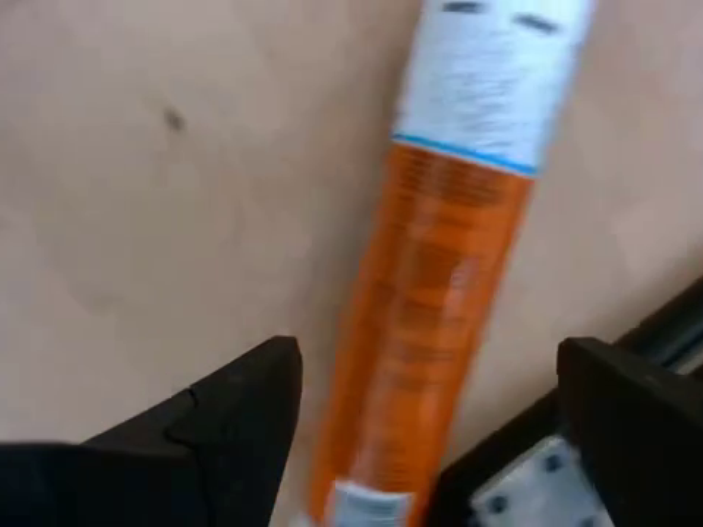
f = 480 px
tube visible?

Yep.

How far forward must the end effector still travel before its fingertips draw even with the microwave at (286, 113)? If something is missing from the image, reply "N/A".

N/A

